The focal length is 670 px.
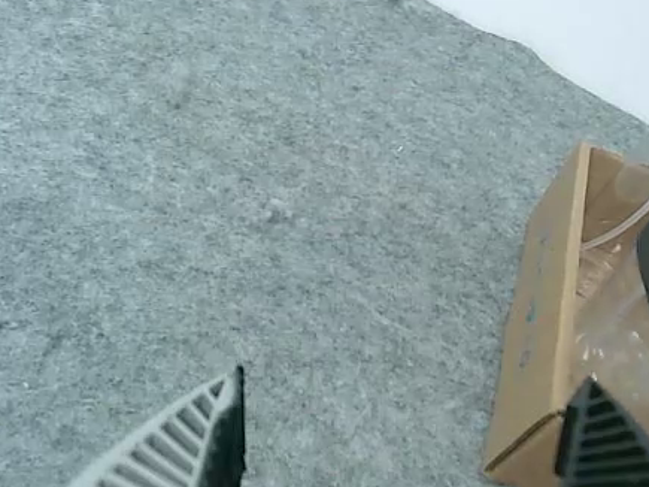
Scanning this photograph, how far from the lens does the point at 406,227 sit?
327 mm

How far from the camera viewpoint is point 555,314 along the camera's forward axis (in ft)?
0.808

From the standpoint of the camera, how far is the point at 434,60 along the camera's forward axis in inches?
16.96

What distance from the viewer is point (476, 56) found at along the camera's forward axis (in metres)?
0.443

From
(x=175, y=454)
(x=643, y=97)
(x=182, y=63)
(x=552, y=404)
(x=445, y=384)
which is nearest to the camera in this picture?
(x=175, y=454)

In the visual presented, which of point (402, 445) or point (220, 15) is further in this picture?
point (220, 15)

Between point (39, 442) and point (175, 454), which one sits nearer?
point (175, 454)

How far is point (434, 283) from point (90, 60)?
0.679 ft

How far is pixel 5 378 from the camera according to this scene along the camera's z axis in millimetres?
230

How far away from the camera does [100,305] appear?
257mm

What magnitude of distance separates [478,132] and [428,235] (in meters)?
0.097

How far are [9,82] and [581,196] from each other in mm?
267

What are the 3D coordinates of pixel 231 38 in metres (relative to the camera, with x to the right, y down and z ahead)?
(-0.053, -0.117, 0.393)

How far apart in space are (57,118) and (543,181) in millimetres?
257

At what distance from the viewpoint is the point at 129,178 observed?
0.995 feet

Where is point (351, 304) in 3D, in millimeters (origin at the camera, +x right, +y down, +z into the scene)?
(12, 26, 286)

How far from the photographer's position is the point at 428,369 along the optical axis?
0.898ft

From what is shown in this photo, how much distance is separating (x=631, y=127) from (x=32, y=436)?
39.8cm

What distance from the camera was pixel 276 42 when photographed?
0.401 m

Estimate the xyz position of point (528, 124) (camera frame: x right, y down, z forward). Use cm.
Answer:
(12.3, -7.1, 41.1)

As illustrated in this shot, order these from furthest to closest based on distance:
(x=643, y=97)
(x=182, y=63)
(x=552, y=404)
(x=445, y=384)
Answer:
(x=643, y=97), (x=182, y=63), (x=445, y=384), (x=552, y=404)

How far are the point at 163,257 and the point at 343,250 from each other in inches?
3.16
